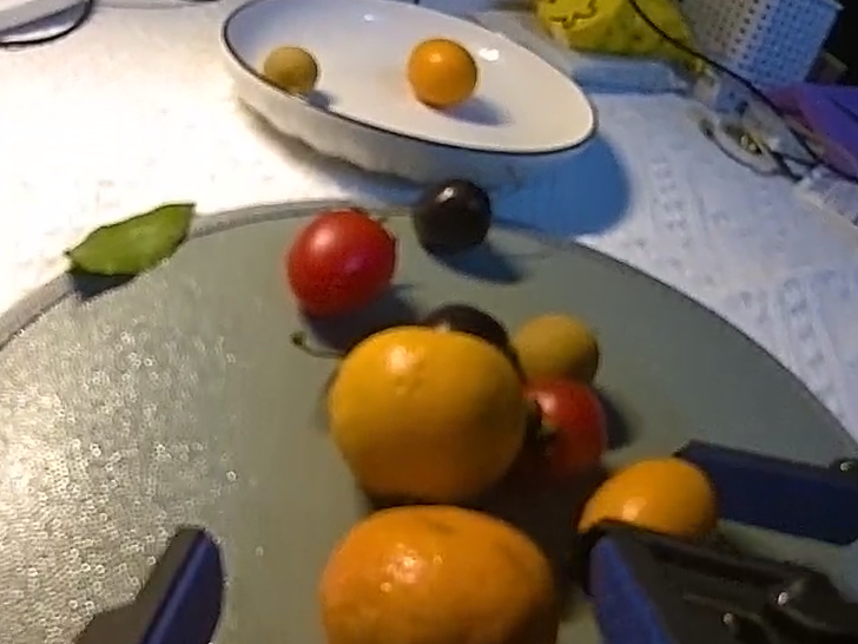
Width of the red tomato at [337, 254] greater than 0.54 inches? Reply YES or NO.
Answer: YES
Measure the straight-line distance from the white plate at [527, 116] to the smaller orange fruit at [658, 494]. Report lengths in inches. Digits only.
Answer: 9.8
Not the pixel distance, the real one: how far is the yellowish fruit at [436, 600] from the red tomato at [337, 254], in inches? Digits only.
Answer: 4.4
